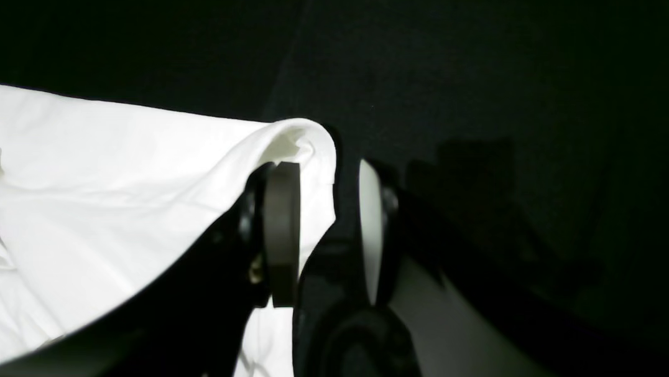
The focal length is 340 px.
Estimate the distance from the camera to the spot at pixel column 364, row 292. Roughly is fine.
about 219 mm
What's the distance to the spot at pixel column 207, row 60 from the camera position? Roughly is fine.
about 259 mm
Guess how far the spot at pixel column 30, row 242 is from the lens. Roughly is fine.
about 235 mm
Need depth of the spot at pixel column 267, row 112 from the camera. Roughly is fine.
about 247 mm
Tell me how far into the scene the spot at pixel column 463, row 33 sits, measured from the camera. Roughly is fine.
about 243 mm
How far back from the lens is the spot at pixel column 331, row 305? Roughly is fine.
about 220 mm
